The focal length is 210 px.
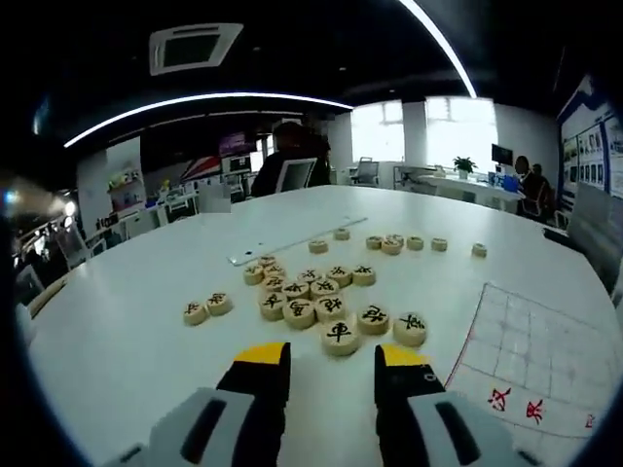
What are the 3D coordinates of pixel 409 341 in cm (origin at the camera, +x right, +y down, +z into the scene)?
(6.1, 6.6, 13.1)

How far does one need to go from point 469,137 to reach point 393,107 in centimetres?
204.6

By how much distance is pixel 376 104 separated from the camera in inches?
168.91

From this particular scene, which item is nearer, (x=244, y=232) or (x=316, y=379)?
(x=316, y=379)

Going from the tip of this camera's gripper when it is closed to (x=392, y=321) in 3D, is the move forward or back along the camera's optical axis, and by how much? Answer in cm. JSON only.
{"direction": "forward", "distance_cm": 3.3}

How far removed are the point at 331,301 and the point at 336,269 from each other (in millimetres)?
54

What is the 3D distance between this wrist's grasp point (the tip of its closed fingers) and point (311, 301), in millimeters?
67

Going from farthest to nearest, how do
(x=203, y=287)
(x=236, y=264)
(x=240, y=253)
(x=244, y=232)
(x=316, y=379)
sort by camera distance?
(x=244, y=232)
(x=240, y=253)
(x=236, y=264)
(x=203, y=287)
(x=316, y=379)

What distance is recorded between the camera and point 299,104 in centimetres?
456.0

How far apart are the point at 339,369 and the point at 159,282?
0.929 ft

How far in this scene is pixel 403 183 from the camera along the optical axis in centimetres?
431.1

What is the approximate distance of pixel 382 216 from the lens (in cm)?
44.9

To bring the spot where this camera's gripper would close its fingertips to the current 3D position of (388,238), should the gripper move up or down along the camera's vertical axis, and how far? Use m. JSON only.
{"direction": "up", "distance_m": 0.069}

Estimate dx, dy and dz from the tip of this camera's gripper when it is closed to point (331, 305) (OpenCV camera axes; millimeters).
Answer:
(7, -6, 43)

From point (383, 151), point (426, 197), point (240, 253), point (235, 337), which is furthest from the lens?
point (383, 151)

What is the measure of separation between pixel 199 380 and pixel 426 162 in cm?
499.7

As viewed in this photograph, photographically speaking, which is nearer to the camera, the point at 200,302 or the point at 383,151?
the point at 200,302

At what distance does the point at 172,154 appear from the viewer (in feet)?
12.03

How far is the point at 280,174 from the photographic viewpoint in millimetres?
1450

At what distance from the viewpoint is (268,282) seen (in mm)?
206

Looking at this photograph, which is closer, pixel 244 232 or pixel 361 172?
pixel 244 232

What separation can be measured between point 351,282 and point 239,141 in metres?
3.11

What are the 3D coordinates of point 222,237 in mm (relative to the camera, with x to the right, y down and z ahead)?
(-213, -28, 387)

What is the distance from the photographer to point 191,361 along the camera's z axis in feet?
0.39

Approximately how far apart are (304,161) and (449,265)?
1.55 m

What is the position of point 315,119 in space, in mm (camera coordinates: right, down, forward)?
(-304, -4156, 5498)

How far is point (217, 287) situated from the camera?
0.719 ft
